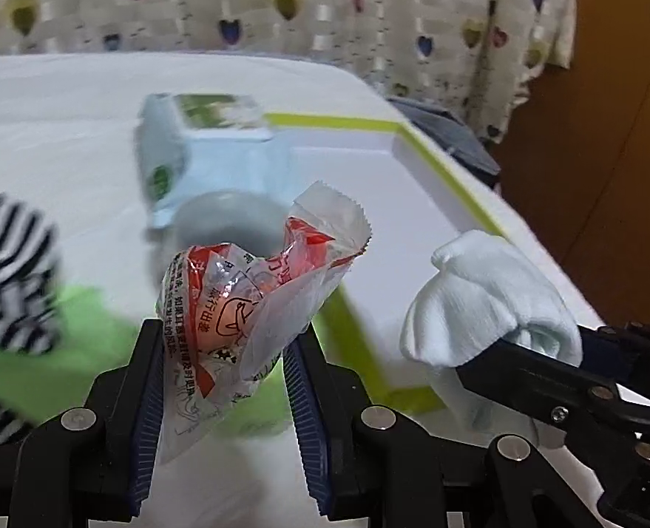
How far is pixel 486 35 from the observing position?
0.95 metres

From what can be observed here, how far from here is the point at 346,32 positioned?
0.83 metres

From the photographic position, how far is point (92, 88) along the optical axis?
0.42 meters

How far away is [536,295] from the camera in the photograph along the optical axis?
12.7 cm

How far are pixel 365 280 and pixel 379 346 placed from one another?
0.180 feet

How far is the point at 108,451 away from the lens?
7.1cm

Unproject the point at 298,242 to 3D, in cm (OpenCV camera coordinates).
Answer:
(-0.7, -0.6, 12.1)

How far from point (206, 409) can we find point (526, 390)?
0.09 metres

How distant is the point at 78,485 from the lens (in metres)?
0.06

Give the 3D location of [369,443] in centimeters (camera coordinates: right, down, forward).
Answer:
(0.9, 3.3, 7.9)

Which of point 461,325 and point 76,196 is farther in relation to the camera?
point 76,196

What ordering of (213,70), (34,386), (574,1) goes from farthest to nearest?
1. (574,1)
2. (213,70)
3. (34,386)

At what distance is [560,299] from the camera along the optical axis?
5.12 inches

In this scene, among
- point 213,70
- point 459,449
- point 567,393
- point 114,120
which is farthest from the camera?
point 213,70

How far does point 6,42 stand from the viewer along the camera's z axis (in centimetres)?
51.6

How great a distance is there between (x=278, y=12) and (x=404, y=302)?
2.240ft

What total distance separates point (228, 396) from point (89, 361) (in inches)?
3.88

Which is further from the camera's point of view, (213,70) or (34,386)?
(213,70)

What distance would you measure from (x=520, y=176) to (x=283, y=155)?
1.00 m

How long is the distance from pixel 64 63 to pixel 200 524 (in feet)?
1.75

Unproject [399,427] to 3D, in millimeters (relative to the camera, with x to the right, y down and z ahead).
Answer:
(15, 30, 81)

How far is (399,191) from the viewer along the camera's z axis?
40.2 centimetres
